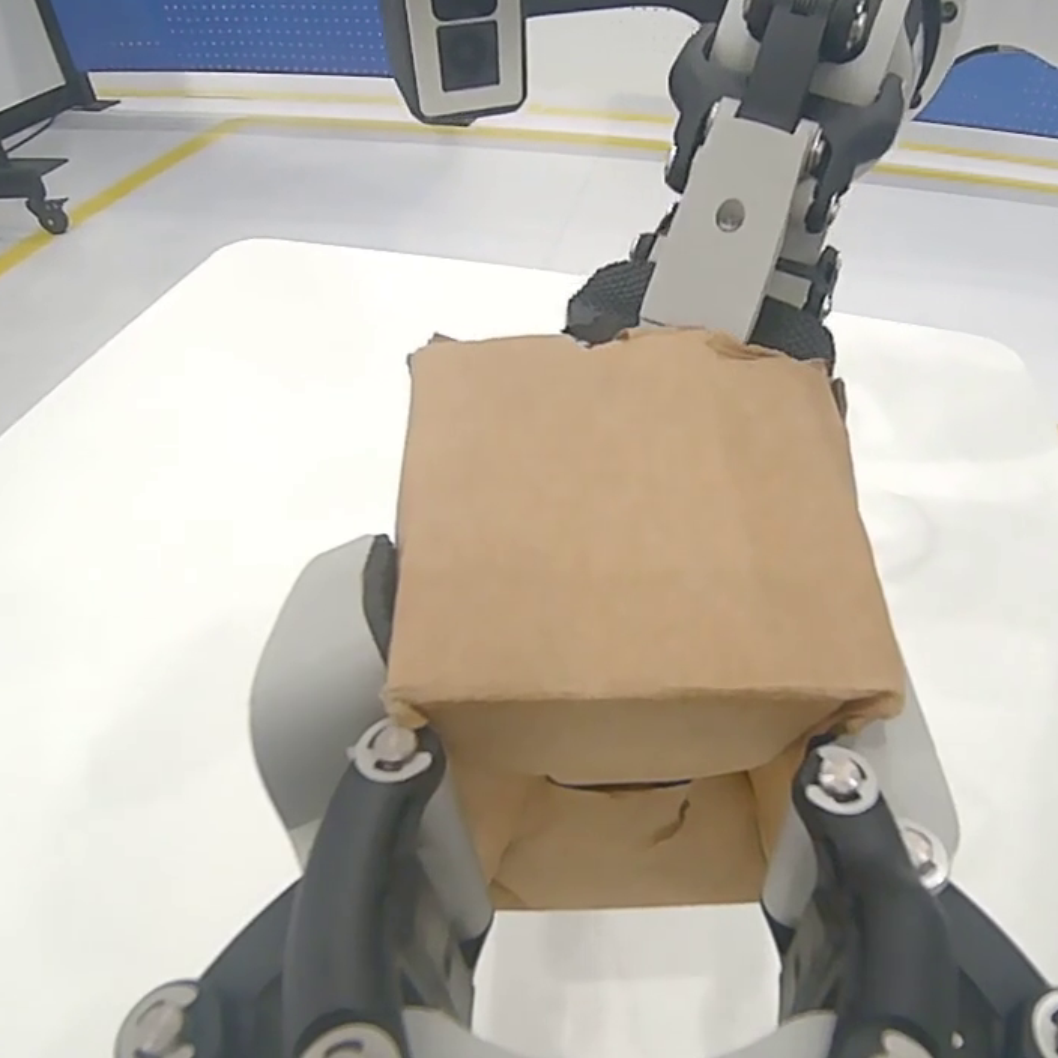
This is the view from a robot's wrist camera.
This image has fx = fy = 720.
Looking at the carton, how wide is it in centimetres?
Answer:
6.6 cm
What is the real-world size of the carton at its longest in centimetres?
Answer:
10.0 cm
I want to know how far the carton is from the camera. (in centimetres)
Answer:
10.4 cm
